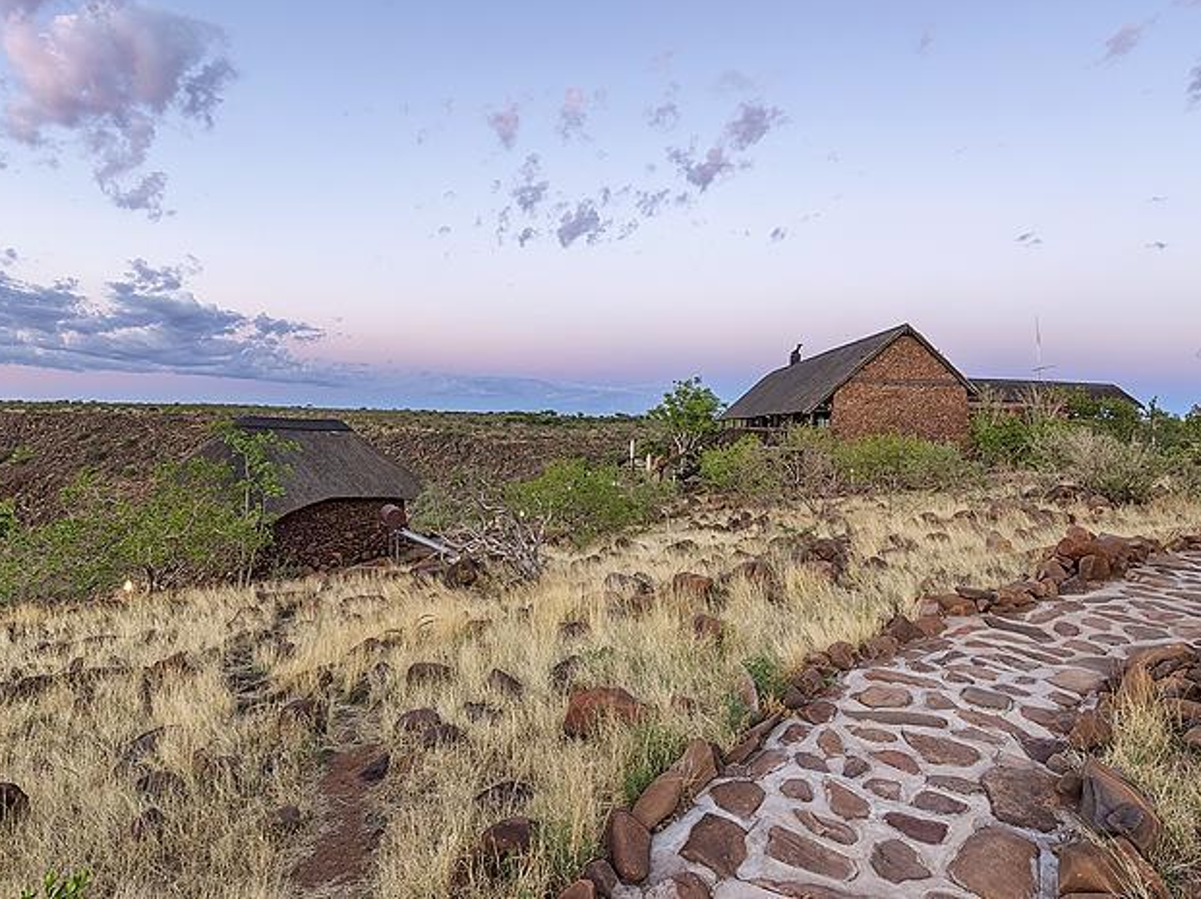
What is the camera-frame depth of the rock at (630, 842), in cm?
344.7
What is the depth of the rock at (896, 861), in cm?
348.0
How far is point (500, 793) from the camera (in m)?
4.168
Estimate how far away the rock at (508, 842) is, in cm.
353.9
